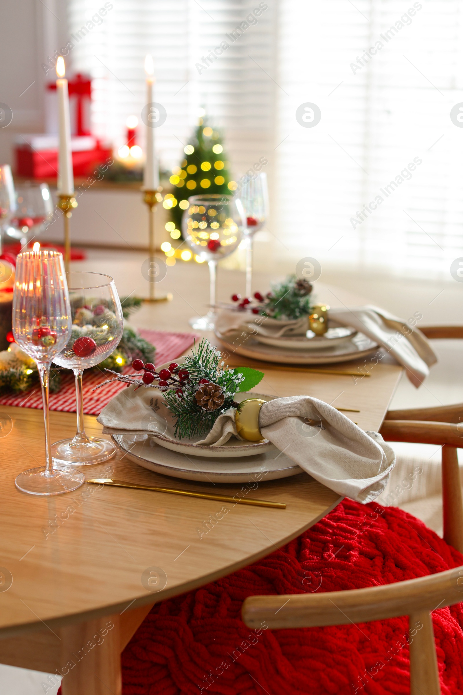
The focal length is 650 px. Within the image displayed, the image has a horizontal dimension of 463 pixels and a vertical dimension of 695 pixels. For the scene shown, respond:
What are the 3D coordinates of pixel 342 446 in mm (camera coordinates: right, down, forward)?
(135, 120, 792)

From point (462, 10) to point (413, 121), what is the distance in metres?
0.52

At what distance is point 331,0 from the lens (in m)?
3.29

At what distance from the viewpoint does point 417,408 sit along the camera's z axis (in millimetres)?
1171

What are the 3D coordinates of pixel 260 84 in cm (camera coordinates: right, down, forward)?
(16, -144, 358)

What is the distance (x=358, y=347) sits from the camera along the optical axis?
4.04 feet

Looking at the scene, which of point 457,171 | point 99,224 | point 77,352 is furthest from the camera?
point 99,224

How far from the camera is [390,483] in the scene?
1.72 meters

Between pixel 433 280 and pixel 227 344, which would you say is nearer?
pixel 227 344

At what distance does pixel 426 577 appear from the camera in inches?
26.7

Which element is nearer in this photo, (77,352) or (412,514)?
(77,352)

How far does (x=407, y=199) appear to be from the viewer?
10.9 ft

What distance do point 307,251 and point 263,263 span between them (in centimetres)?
29

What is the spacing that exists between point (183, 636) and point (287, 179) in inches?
121

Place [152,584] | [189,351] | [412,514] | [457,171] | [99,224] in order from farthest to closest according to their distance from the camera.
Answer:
[99,224]
[457,171]
[412,514]
[189,351]
[152,584]

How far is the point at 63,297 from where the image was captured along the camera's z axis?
71 centimetres

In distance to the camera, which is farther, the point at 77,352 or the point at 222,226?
the point at 222,226

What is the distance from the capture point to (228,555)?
2.09 ft

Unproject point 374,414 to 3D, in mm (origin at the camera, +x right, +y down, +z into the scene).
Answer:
(216, 101, 984)

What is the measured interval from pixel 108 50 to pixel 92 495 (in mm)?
3730

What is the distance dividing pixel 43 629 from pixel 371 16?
3.37m

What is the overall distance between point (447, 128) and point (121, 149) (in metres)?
1.83

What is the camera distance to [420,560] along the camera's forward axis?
97 cm
